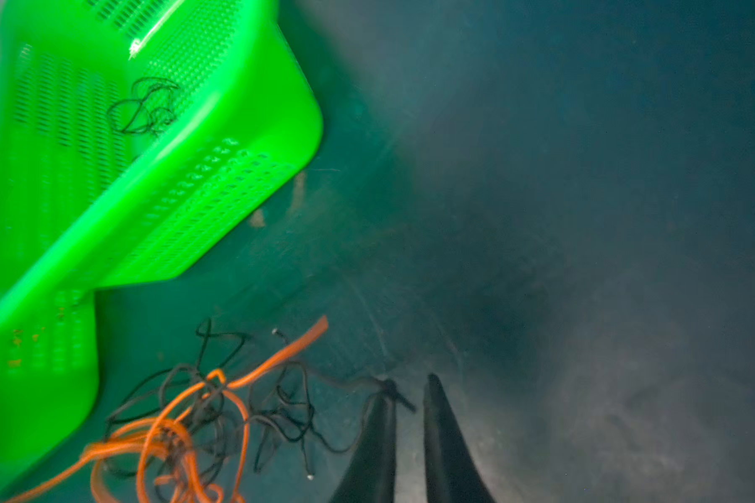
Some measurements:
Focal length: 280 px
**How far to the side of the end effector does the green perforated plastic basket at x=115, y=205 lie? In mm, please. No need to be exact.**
144 millimetres to the left

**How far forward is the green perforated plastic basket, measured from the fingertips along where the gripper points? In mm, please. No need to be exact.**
roughly 68 millimetres

